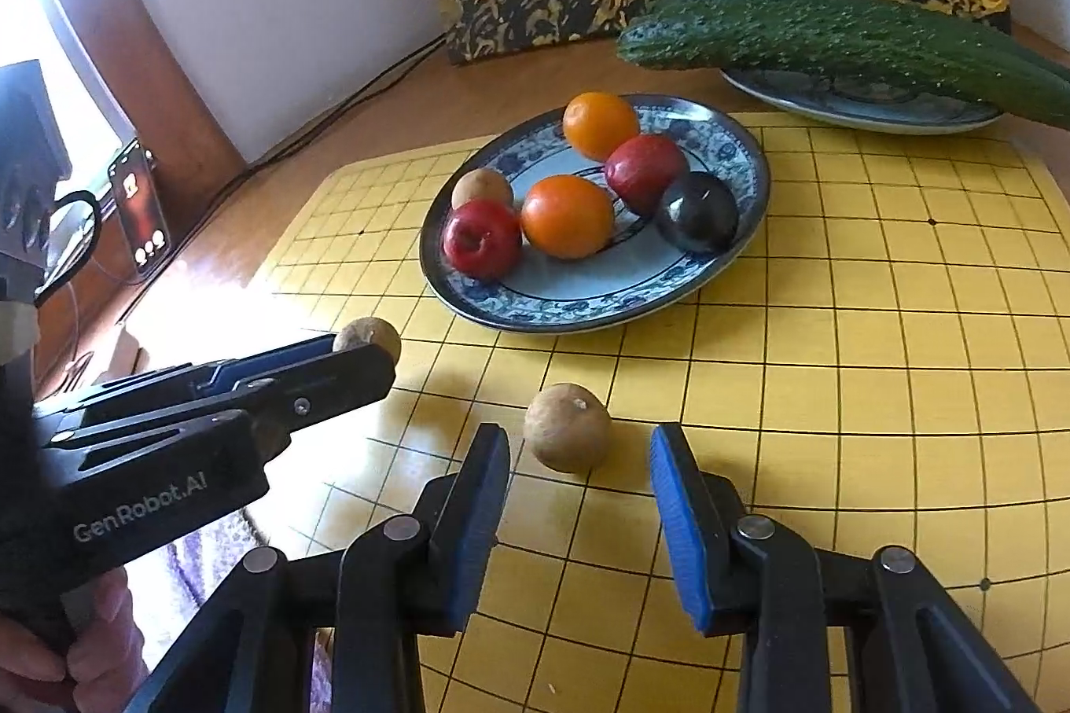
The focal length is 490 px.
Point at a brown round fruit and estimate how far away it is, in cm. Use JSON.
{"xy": [565, 420], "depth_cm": 12.5}
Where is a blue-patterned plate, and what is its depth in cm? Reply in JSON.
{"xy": [640, 275], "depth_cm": 17.1}
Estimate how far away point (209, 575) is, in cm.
13.1
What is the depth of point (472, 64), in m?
0.397
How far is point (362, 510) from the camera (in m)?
0.146
